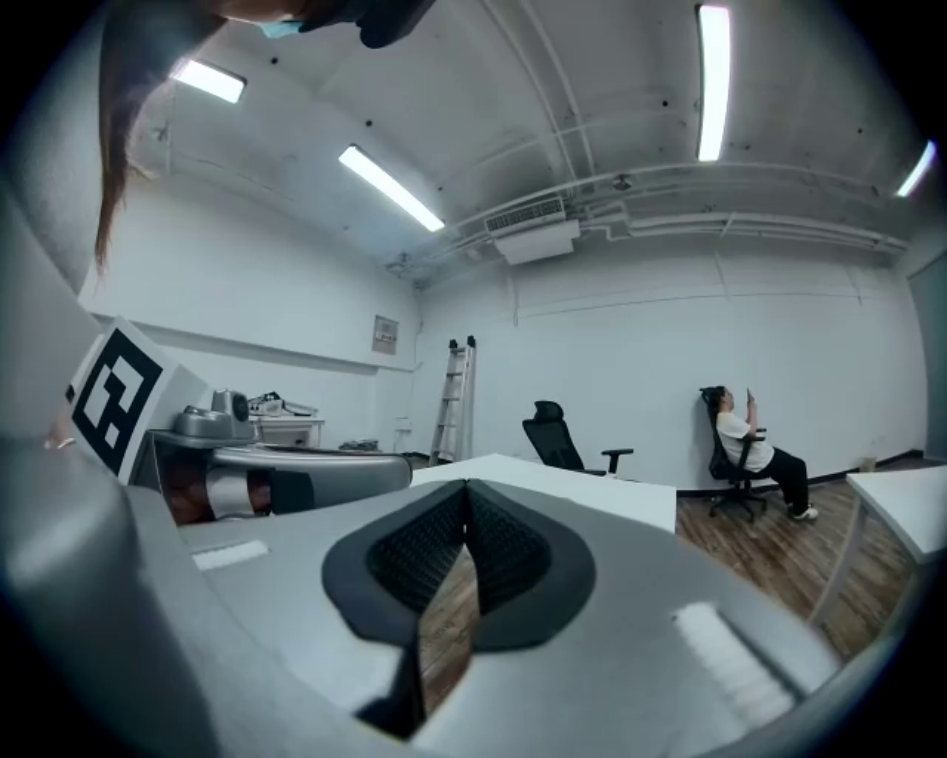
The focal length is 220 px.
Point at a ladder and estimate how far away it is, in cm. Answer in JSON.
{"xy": [452, 415], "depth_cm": 292.9}
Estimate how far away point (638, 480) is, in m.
1.792
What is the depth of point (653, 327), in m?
1.896
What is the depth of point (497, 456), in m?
1.018
